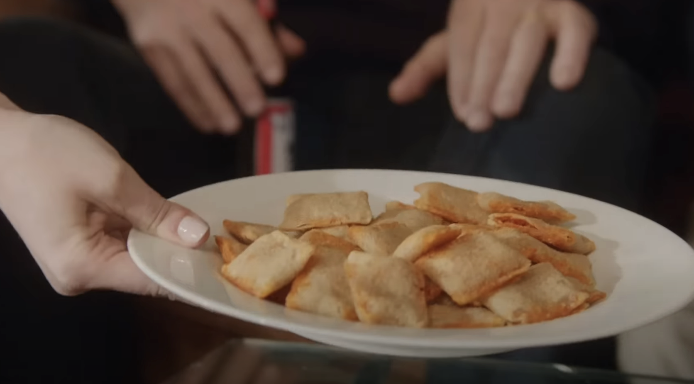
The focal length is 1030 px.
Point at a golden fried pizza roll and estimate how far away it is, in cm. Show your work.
Location: (472, 266)
Edges: (417, 267), (528, 260)
Size in the image = sqrt((528 - 417)^2 + (267 - 260)^2) = 111 px
Actual size: about 4.9 cm
Distance from the camera = focal length * actual size / size in the image = 1030 * 4.9 / 111 = 45.5 cm
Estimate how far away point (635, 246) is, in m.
0.50
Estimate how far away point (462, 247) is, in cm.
46.4
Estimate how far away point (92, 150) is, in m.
0.51
